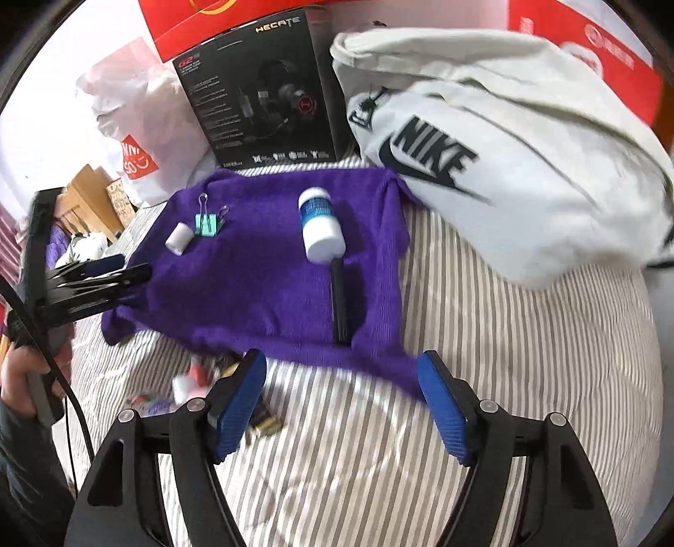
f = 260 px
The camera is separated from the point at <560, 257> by 5.7 inches.
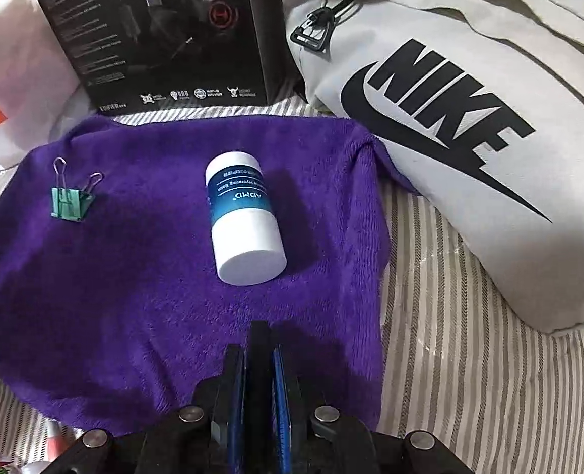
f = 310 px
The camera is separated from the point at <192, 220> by 7.8 inches.
